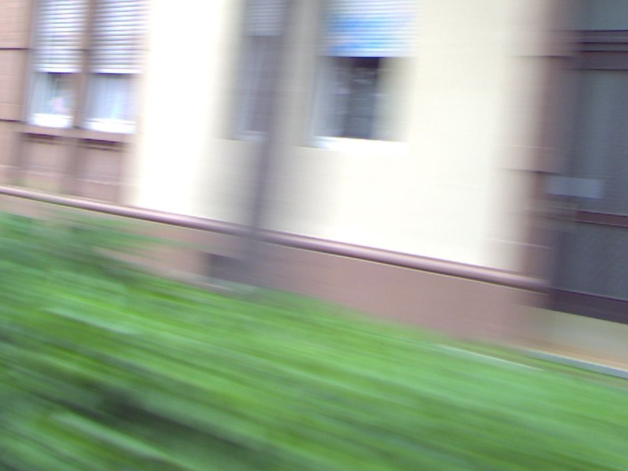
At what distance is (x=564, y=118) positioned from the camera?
19.4 feet

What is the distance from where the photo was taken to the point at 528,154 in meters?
5.80

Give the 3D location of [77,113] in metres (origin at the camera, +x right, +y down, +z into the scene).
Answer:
(-2.88, -1.42, 8.18)

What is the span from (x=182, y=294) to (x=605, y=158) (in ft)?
13.3

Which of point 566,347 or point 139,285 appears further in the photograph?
point 139,285

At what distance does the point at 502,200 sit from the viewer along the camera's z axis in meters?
5.95

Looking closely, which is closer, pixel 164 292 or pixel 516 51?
pixel 516 51

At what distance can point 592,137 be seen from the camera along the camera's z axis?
5849 millimetres

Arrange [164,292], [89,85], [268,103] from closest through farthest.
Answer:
[268,103] → [164,292] → [89,85]

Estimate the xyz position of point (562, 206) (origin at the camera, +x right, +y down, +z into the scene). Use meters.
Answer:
(2.04, -0.24, 5.93)

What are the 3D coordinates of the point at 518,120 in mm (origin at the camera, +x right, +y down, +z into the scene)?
(1686, -922, 5882)

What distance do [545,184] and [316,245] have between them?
2076 mm

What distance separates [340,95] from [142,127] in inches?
90.1

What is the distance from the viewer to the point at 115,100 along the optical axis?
26.9 ft

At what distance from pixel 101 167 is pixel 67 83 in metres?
1.44

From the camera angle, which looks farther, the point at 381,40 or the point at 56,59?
the point at 56,59

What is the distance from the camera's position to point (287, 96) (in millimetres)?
2676

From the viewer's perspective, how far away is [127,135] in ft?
25.3

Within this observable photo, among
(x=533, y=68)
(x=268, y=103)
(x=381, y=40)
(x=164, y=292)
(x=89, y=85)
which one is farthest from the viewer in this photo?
(x=89, y=85)

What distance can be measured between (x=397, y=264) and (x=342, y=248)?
0.57 m

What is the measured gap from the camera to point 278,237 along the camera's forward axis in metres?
2.73

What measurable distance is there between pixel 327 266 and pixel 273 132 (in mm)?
3937

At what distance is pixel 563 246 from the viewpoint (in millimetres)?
5966
